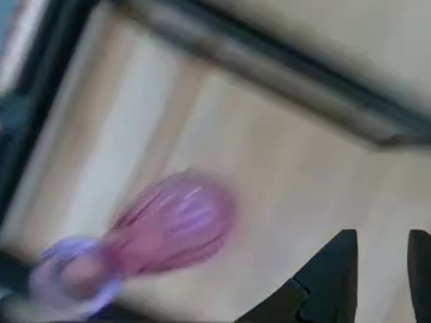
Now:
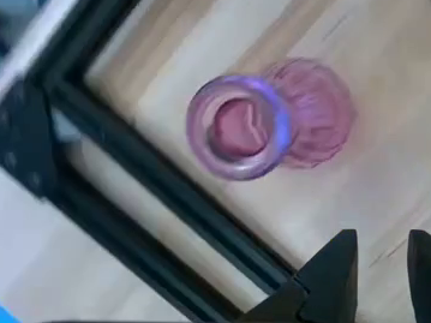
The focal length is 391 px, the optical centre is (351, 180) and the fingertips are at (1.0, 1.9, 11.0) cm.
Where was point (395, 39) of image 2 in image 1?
[246, 134]
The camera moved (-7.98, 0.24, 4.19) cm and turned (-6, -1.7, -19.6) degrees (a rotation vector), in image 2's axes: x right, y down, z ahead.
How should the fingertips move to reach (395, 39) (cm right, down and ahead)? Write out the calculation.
Same point in image 1: (246, 134)
Lens distortion: small
Without the rotation = (246, 134) rotated by (6, 1.7, 19.6) degrees = (285, 62)
Shift in x = 285 - 395 = -110 px
Pixels from centre = 285 - 351 = -66 px
Depth = (focal length · move right - pixels from centre · move ahead) / shift = (391 · (-7.98) - (-66) · 4.19) / (-110) = (-3120.18 - (-276.54)) / (-110) = -2843.64 / (-110) = 25.9 cm
Right of the camera = (x - centre x) · depth / focal length = (395 - 351) · 25.9 / 391 = 2.9 cm
Down from the camera = (y - centre y) · depth / focal length = (39 - 180) · 25.9 / 391 = -9.3 cm
From the fingertips = (right, down, depth) - fingertips = (2.9, -9.3, 25.9) - (1.0, 1.9, 11.0) = (1.9, -11.2, 14.9) cm
Between the fingers? no
